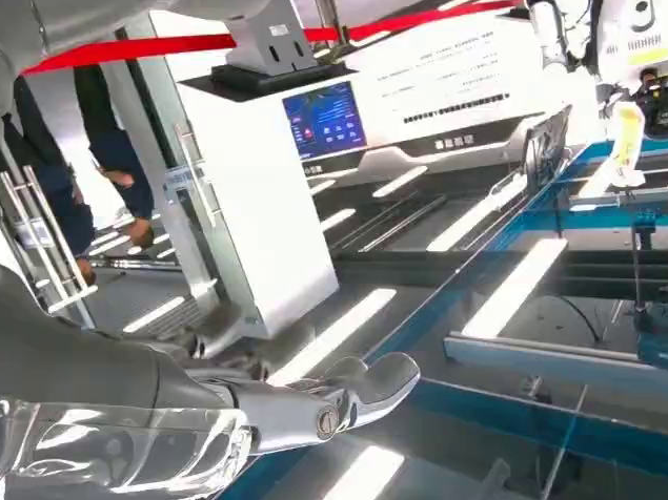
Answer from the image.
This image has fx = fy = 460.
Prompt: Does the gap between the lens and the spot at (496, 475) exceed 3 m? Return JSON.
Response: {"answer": false}

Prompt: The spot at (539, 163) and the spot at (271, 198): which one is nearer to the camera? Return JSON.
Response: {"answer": "spot at (271, 198)"}

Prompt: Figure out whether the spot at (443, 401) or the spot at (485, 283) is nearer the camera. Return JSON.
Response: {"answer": "spot at (443, 401)"}

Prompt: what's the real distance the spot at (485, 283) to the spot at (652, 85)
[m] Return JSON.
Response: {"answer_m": 2.12}

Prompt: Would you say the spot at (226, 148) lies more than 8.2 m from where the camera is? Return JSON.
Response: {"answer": false}

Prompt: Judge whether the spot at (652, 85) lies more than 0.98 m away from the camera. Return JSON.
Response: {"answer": true}

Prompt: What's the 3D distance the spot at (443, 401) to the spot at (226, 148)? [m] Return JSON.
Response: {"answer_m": 2.26}

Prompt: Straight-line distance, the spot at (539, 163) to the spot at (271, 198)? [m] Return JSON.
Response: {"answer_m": 2.77}

